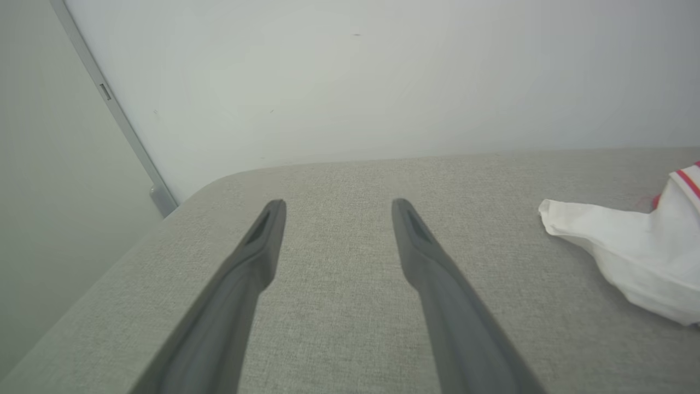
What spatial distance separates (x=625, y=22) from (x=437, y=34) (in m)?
0.291

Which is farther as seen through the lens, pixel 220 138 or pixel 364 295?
pixel 220 138

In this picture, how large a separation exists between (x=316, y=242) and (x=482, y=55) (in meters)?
0.432

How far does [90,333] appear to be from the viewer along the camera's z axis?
0.221 meters

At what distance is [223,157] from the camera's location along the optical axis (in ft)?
2.214

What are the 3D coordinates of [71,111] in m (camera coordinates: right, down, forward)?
(-0.579, -0.165, 0.532)

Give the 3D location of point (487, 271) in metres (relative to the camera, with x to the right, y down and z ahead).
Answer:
(0.104, 0.060, 0.196)

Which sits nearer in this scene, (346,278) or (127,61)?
(346,278)

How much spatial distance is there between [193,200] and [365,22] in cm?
40.8

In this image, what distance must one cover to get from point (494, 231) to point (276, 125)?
50.0 cm

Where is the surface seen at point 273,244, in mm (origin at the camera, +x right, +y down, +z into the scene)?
(-23, 17, 85)

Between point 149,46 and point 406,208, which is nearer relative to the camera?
point 406,208

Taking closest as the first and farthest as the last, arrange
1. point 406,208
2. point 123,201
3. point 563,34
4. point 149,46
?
point 406,208 → point 563,34 → point 149,46 → point 123,201

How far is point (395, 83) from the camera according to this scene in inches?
19.84

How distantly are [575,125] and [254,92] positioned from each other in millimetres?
636

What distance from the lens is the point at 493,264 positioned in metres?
0.200

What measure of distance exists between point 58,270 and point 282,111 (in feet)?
1.812

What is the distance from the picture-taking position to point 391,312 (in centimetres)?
18.3

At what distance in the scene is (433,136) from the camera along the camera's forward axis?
546 mm

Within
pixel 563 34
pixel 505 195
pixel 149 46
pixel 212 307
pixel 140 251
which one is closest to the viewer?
pixel 212 307

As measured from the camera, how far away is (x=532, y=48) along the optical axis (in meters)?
0.432

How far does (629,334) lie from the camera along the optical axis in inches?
5.66

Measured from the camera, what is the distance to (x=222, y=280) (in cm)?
6.9
